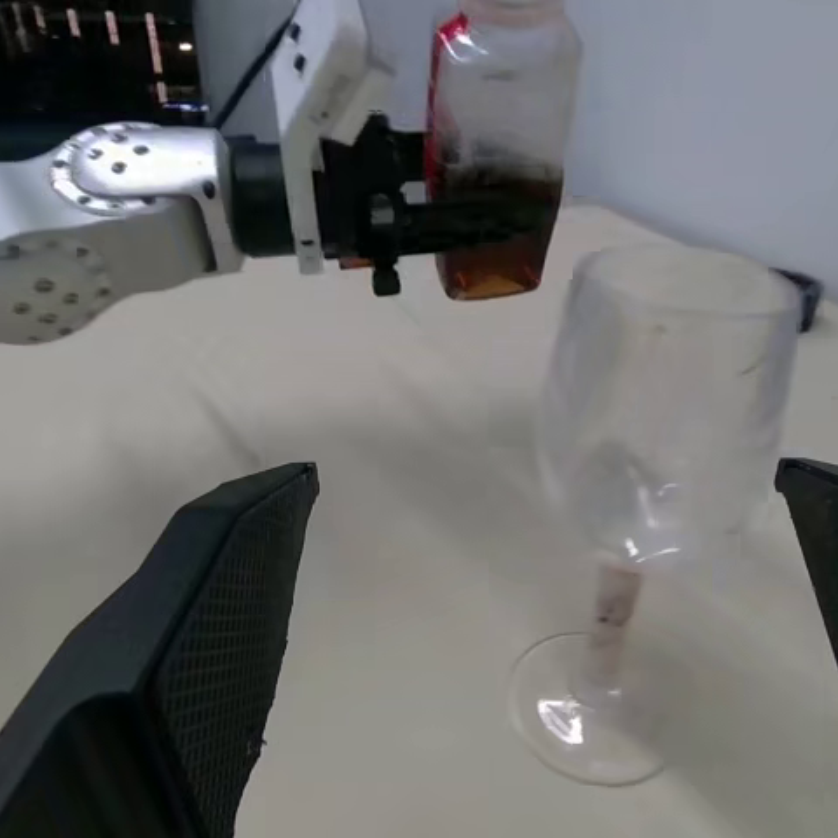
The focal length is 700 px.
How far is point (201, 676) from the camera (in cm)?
6.5
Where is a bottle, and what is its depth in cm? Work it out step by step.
Pixel: (510, 152)
Opposite edges: (427, 143), (564, 154)
Span in the image = sqrt((564 - 427)^2 + (154 - 143)^2) = 137 px
True span ≈ 5.8 cm
Distance from the camera = focal length * true span / span in the image = 700 * 5.8 / 137 = 29.6 cm
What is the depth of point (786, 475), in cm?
10.3
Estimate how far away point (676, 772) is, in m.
0.251
